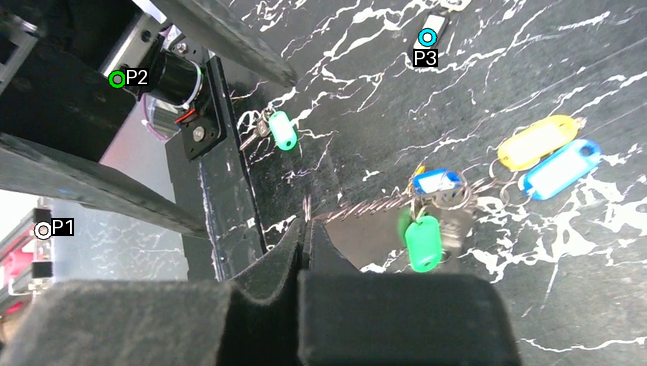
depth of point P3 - 279 millimeters
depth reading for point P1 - 650 millimeters
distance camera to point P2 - 161 millimeters
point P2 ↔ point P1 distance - 684 millimeters
